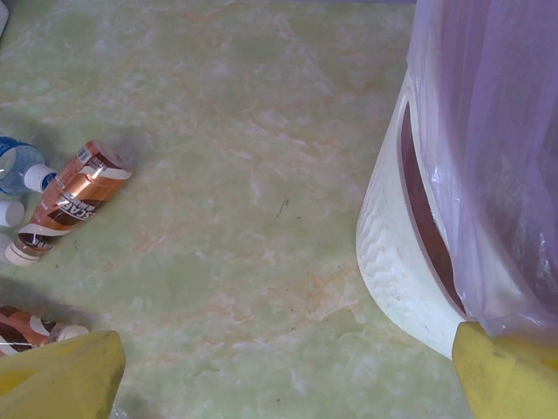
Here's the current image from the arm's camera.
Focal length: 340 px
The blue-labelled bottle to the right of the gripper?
no

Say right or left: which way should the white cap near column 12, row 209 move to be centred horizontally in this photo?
right

